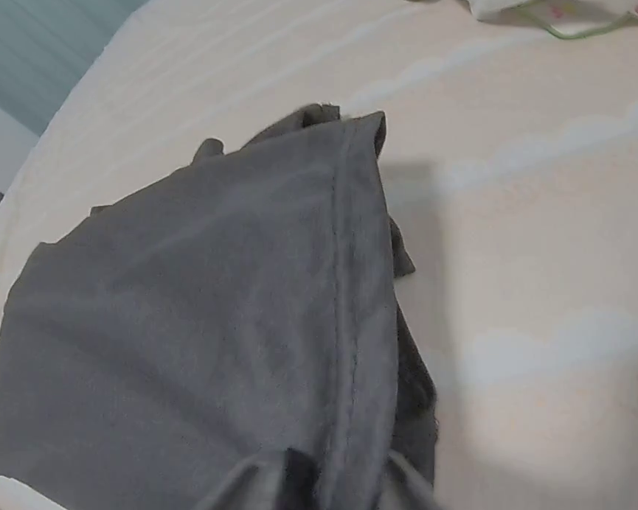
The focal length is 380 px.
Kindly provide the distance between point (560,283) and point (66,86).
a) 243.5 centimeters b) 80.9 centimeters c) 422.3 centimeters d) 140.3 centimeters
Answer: a
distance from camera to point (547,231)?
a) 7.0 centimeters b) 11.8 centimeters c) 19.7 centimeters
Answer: b
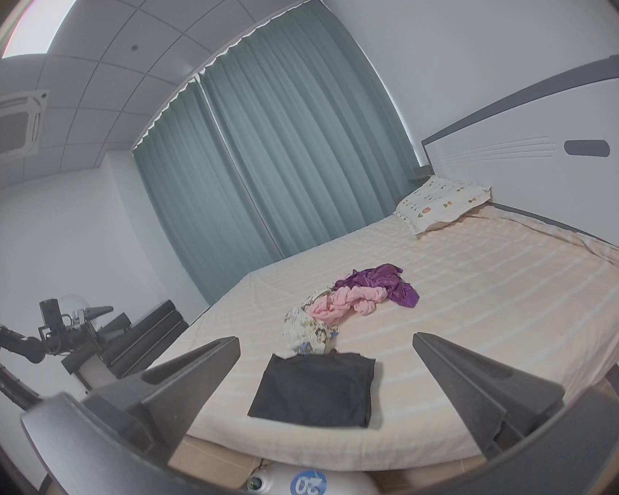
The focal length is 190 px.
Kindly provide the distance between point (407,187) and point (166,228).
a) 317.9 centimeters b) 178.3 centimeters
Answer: a
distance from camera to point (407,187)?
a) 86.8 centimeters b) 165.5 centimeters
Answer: b
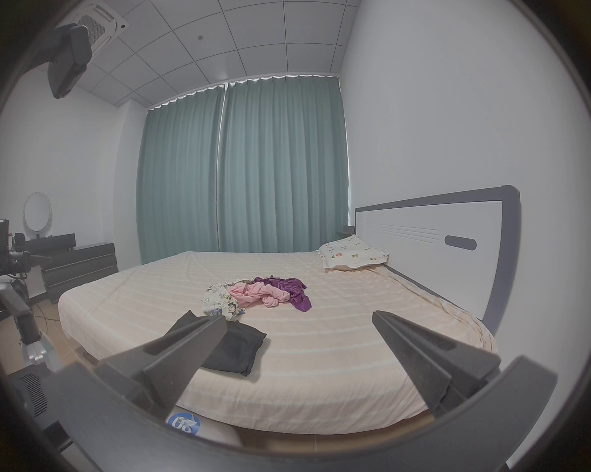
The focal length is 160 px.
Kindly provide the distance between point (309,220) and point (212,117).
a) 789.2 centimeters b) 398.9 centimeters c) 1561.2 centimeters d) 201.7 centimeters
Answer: d
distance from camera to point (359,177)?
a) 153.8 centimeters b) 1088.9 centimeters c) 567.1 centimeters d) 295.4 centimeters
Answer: a
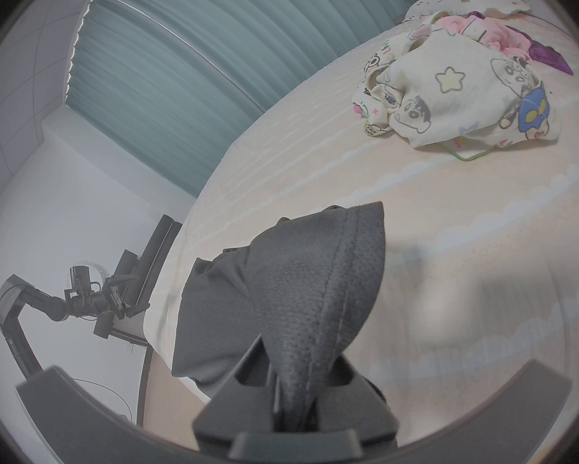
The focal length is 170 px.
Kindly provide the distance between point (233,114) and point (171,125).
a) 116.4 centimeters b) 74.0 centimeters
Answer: b
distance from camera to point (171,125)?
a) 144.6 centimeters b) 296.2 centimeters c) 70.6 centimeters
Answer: a
